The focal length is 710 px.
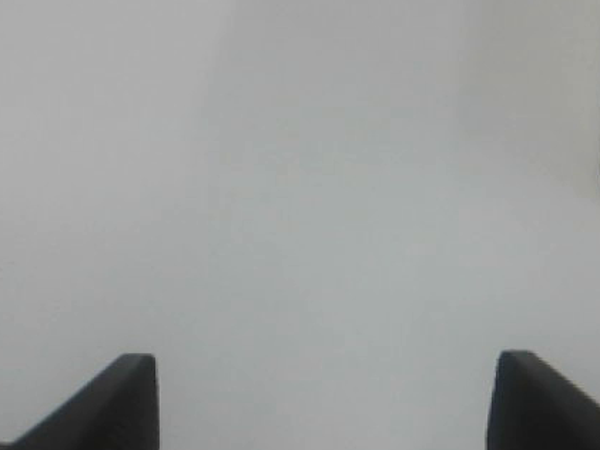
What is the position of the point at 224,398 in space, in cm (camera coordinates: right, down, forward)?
(-3.5, 8.1, 33.4)

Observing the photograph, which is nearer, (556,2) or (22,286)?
(22,286)

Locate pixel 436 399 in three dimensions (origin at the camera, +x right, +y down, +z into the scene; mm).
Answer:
(64, 82, 333)

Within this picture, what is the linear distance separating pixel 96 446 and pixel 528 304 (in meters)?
0.302

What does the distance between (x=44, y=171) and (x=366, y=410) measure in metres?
0.222

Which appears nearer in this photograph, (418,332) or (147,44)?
(418,332)

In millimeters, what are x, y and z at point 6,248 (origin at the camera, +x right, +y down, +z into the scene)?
(-153, 12, 379)

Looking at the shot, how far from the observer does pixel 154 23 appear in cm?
47.0

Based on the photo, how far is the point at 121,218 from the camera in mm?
388

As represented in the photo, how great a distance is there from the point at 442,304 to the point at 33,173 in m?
0.236

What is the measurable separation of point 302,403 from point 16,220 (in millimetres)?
184

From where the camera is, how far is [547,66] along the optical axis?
17.57 inches

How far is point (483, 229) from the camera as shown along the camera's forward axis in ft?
1.253

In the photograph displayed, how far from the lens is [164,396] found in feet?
1.100

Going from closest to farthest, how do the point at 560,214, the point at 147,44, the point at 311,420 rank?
the point at 311,420
the point at 560,214
the point at 147,44

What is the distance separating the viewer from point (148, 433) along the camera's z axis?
0.374 feet

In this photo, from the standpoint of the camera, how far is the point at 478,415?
1.077ft

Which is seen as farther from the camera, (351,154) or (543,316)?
(351,154)

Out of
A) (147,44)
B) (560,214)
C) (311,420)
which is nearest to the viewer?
(311,420)

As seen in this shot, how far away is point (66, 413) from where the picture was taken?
0.095 m

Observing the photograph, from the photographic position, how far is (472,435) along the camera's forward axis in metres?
0.324

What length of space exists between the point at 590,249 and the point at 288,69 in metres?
0.209

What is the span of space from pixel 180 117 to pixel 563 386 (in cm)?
35.2
